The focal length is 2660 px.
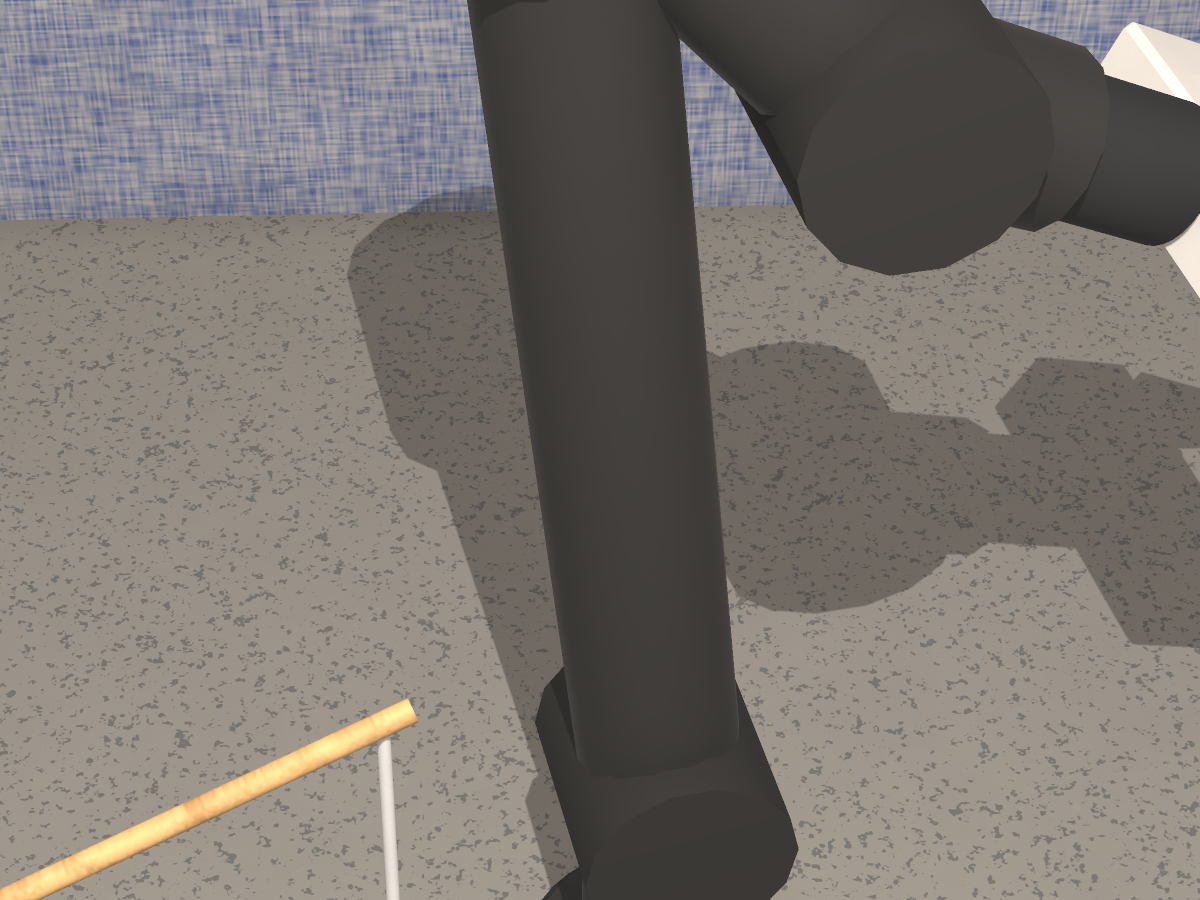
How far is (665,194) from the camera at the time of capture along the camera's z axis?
0.876 meters

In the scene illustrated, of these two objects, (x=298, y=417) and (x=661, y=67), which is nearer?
(x=661, y=67)

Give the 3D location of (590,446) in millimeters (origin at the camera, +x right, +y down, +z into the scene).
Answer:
(-3, -1, 935)

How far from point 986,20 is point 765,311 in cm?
71.9

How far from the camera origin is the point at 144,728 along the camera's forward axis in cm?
130.2

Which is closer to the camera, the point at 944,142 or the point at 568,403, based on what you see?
the point at 944,142

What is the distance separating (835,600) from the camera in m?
1.379

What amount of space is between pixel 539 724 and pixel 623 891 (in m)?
0.091

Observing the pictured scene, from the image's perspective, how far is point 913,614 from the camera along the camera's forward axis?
1.371 m

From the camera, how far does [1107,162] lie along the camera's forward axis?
90.7 cm

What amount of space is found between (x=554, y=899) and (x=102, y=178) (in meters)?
0.649

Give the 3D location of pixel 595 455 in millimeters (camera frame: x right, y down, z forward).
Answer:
(-2, 2, 937)

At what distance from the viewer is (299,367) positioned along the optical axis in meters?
1.530

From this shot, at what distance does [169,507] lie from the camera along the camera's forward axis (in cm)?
143.2

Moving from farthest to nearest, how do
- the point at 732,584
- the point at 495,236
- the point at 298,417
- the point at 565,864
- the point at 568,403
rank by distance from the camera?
1. the point at 495,236
2. the point at 298,417
3. the point at 732,584
4. the point at 565,864
5. the point at 568,403

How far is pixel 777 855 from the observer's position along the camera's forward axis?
1066 millimetres

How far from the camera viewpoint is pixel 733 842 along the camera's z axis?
1055 mm

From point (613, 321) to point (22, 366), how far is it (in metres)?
0.715

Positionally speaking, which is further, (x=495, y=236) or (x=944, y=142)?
(x=495, y=236)

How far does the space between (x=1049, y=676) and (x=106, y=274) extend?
2.050 feet

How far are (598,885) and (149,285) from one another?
0.661 metres

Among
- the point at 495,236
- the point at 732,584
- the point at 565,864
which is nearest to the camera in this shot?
the point at 565,864

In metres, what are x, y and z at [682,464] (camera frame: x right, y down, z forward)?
(0.029, 0.005, 0.949)
